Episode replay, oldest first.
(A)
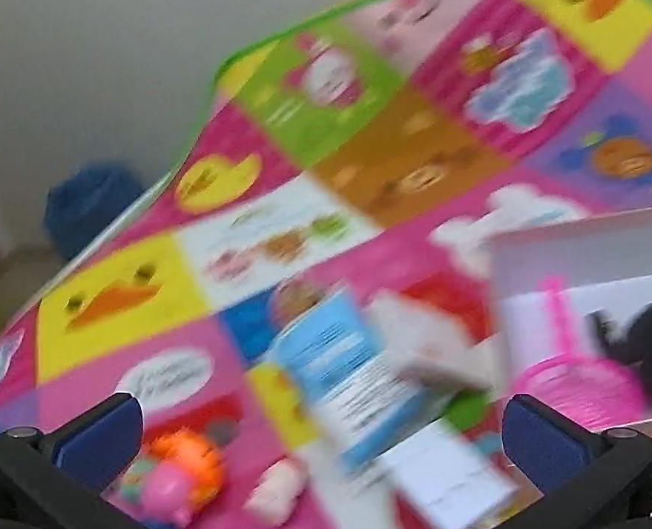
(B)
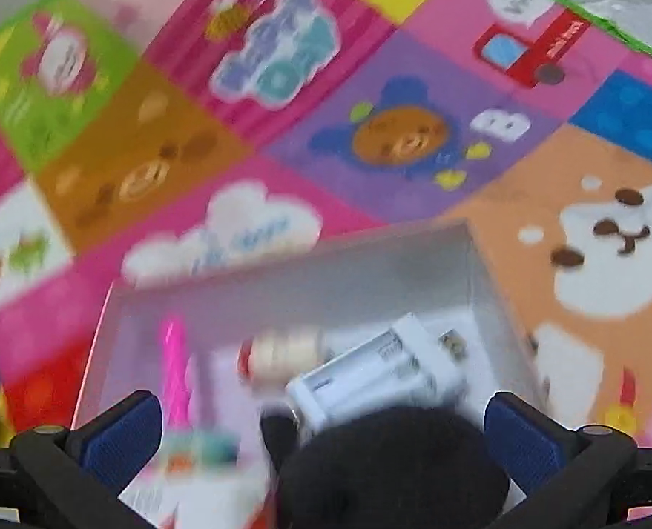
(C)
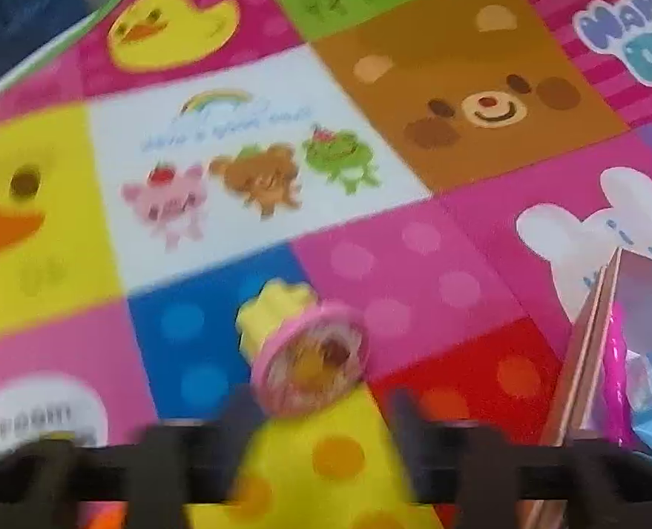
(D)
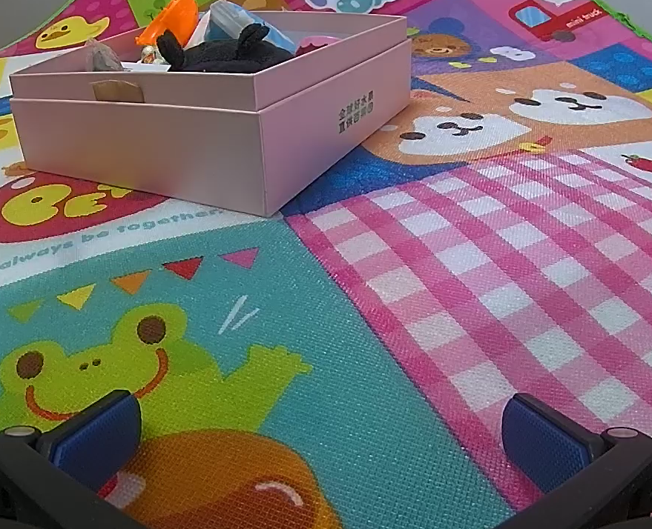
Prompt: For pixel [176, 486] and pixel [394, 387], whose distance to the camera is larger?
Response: Pixel [394, 387]

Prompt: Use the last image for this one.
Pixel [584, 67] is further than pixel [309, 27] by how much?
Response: About 12.5 cm

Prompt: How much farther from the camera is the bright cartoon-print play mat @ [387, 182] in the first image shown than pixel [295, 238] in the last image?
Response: 43.3 cm

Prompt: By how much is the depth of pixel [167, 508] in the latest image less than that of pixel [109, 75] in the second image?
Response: 44.7 cm

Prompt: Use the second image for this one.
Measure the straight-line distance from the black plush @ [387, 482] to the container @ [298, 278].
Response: About 13.3 cm

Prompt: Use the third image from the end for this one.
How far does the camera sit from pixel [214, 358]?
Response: About 31.1 cm

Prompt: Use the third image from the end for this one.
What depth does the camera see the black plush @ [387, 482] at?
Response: About 17.7 cm

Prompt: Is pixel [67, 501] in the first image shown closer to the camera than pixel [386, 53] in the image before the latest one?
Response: Yes

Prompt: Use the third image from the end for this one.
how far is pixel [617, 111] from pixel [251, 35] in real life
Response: About 36.8 cm

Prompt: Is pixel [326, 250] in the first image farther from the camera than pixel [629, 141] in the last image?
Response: Yes

